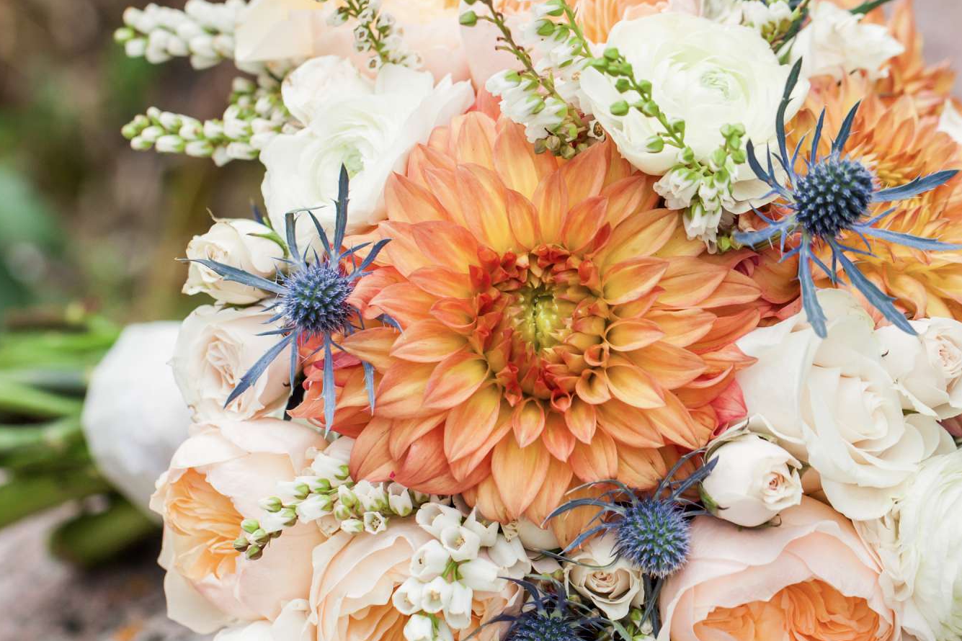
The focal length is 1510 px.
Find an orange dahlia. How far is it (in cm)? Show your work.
Pixel: (536, 327)
Endpoints: (311, 372), (768, 303)
Apparent size = √((768 - 311)² + (372 - 303)²) = 462 px
Physical size ≈ 10.7 cm
Distance = focal length · physical size / apparent size = 1510 · 10.7 / 462 = 35.0 cm
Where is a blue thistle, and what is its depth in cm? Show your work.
Pixel: (834, 213)
Endpoints: (782, 96), (903, 330)
Apparent size = √((903 - 782)² + (330 - 96)²) = 263 px
Physical size ≈ 6.0 cm
Distance = focal length · physical size / apparent size = 1510 · 6.0 / 263 = 34.4 cm
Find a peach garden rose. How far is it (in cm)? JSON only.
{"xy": [785, 613], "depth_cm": 35.0}
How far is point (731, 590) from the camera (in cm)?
34.1
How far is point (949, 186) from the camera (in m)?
0.372
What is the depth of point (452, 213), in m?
0.355
